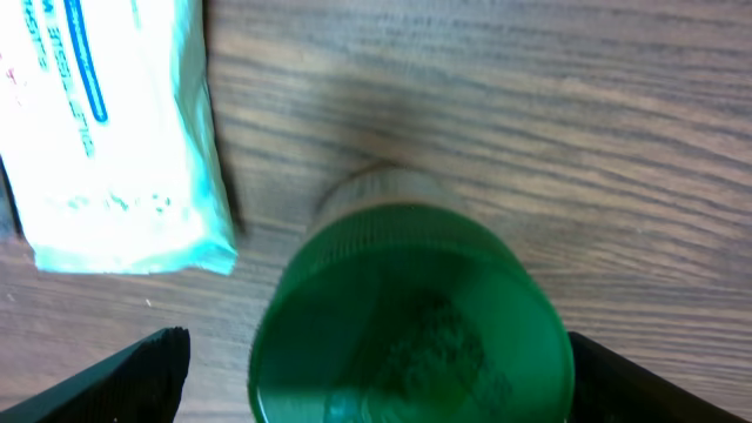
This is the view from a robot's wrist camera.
1. If this photo were rotated a quarter turn anticlockwise, which part would the wipes pack at (108, 152) end up in, bottom or top?
bottom
2. Would a coin placed midway between the green-lidded jar at (411, 335) and the wipes pack at (108, 152) be on the right of the wipes pack at (108, 152) in the photo?
yes
3. Which of the green-lidded jar at (411, 335) or the wipes pack at (108, 152) has the larger y coordinate if y increases downward in the image?
the green-lidded jar
